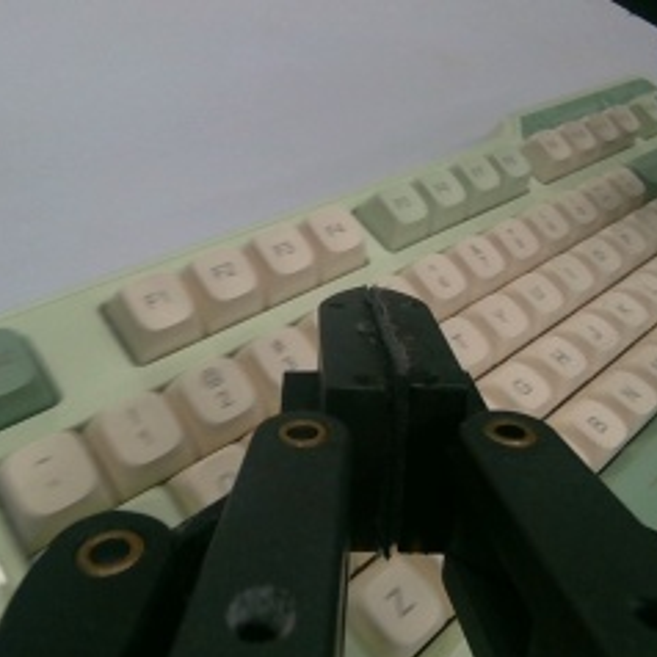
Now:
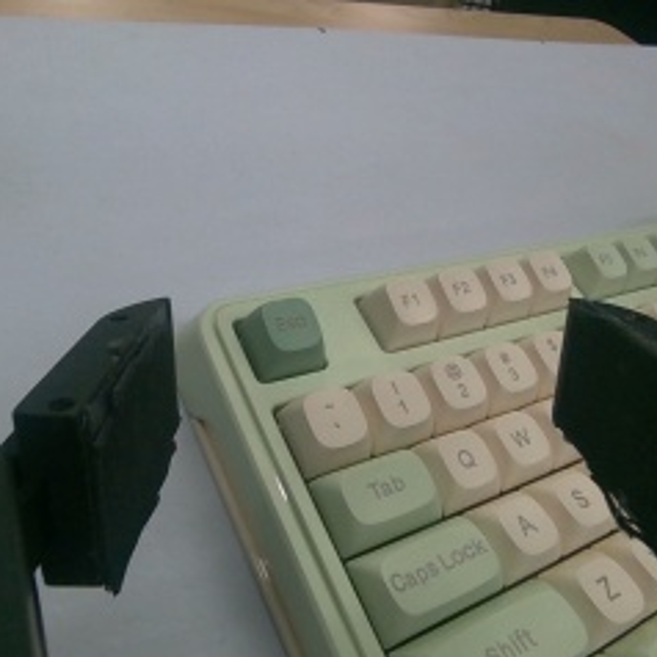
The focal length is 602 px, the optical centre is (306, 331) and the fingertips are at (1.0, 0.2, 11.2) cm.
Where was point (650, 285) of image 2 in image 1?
[455, 223]
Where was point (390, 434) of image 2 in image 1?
[131, 475]
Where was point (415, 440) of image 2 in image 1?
[172, 470]
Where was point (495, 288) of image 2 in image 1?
[266, 263]
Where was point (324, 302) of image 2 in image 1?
[48, 322]
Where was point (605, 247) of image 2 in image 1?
[401, 189]
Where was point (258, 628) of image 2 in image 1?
out of view
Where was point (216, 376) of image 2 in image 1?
out of view
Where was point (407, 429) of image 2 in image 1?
[153, 463]
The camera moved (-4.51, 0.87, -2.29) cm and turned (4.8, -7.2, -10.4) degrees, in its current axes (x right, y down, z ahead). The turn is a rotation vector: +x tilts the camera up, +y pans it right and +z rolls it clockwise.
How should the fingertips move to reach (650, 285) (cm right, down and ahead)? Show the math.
In image 1: (455, 223)
Lens distortion: small
With the camera's turn undone = (455, 223) rotated by (-4.8, 7.2, 10.4) degrees = (549, 307)
Shift in x = 549 - 650 = -101 px
Pixels from centre = 549 - 306 = 243 px
Depth = (focal length * move right - pixels from centre * move ahead) / shift = (602 * (-4.51) - 243 * (-2.29)) / (-101) = (-2715.02 - (-556.47)) / (-101) = -2158.55 / (-101) = 21.4 cm
Right of the camera = (x - centre x) * depth / focal length = (650 - 306) * 21.4 / 602 = 12.2 cm
Down from the camera = (y - centre y) * depth / focal length = (285 - 331) * 21.4 / 602 = -1.6 cm
Offset = (right, down, depth) - fingertips = (12.2, -1.6, 21.4) - (1.0, 0.2, 11.2) = (11.2, -1.8, 10.2) cm
If I closed now, would that point be between the fingertips? no
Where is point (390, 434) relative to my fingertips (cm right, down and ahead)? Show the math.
In image 1: (131, 475)
Lens distortion: small
With the camera's turn undone = (131, 475) rotated by (-4.8, 7.2, 10.4) degrees = (180, 497)
Shift in x = 180 - 390 = -210 px
Pixels from centre = 180 - 306 = -126 px
Depth = (focal length * move right - pixels from centre * move ahead) / shift = (602 * (-4.51) - (-126) * (-2.29)) / (-210) = (-2715.02 - 288.54) / (-210) = -3003.56 / (-210) = 14.3 cm
Right of the camera = (x - centre x) * depth / focal length = (390 - 306) * 14.3 / 602 = 2.0 cm
Down from the camera = (y - centre y) * depth / focal length = (434 - 331) * 14.3 / 602 = 2.4 cm
Offset = (right, down, depth) - fingertips = (2.0, 2.4, 14.3) - (1.0, 0.2, 11.2) = (1.0, 2.2, 3.1) cm
If I closed now, would that point be between the fingertips? no
